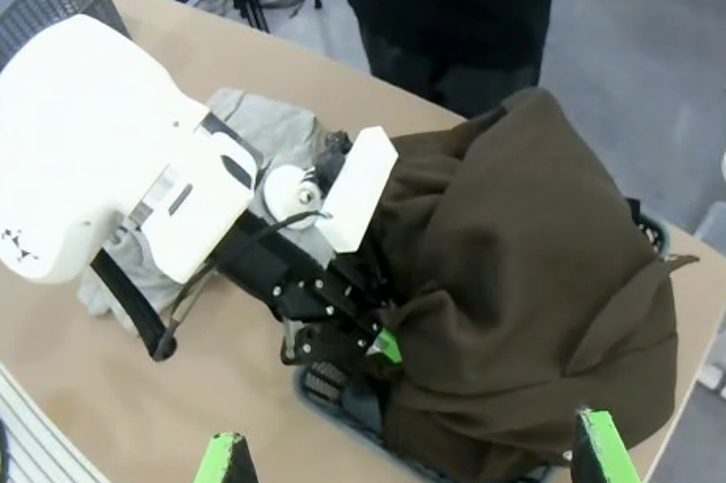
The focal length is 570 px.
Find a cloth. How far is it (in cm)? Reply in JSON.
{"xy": [535, 315], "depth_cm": 37.0}
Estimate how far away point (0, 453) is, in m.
0.693
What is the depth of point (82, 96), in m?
0.273
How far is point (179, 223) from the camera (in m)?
0.285
